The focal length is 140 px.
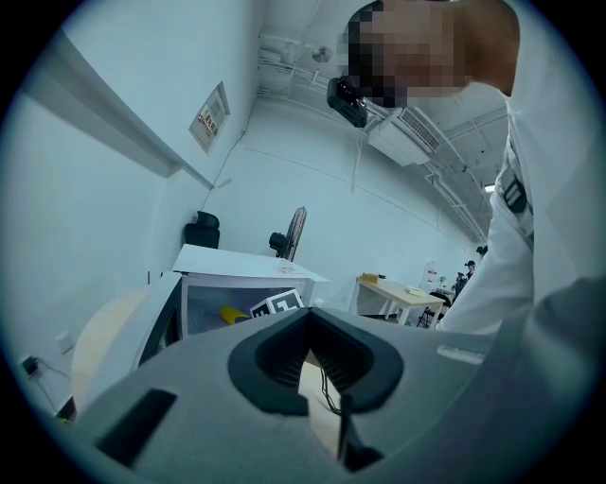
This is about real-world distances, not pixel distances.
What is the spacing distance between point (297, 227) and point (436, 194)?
362.7 centimetres

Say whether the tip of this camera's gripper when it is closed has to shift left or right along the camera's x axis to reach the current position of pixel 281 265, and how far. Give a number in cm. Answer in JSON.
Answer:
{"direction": "left", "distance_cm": 9.7}

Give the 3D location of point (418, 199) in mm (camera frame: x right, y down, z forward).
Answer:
(2381, -813, 2496)

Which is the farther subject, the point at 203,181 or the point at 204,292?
the point at 203,181

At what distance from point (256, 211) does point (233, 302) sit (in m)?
1.401

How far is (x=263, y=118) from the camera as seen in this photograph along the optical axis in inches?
64.64

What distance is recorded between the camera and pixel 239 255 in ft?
1.613

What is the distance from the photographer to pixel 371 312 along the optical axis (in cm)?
228.0

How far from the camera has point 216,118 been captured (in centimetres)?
98.0

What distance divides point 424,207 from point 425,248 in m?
0.901

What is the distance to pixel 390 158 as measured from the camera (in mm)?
2227

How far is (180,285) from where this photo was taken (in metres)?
0.199

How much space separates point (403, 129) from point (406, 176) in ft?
3.789

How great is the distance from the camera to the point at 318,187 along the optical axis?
1.927 m

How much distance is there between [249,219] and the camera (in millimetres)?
1718

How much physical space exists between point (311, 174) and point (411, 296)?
6.889 ft

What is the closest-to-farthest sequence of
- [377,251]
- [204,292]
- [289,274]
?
[289,274], [204,292], [377,251]

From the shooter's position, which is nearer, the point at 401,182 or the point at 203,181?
the point at 203,181

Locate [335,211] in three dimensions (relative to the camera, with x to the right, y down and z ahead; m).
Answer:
(0.429, -0.392, 2.012)

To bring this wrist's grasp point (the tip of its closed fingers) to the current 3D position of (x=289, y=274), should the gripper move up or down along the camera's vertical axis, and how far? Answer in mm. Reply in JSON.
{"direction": "down", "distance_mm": 56}

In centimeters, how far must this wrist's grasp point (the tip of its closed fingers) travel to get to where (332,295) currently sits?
217.8

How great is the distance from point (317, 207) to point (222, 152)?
1.372 metres

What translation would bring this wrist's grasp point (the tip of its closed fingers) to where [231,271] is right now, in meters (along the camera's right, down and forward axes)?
(-0.182, 0.025, 0.198)

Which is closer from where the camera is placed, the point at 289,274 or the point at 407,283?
the point at 289,274

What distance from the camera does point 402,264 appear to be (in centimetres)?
244.3

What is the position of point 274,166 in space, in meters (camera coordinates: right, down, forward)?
(-0.420, -0.952, 1.755)

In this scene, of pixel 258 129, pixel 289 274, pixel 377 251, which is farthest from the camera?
pixel 377 251
